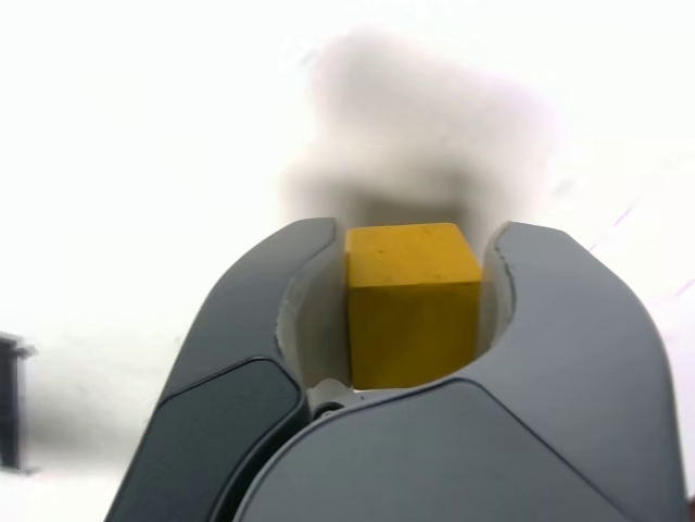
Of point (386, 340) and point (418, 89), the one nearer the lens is point (386, 340).
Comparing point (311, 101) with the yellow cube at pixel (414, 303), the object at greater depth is point (311, 101).
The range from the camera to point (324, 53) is 18 cm.
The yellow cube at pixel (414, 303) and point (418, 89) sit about 11 cm from each other.
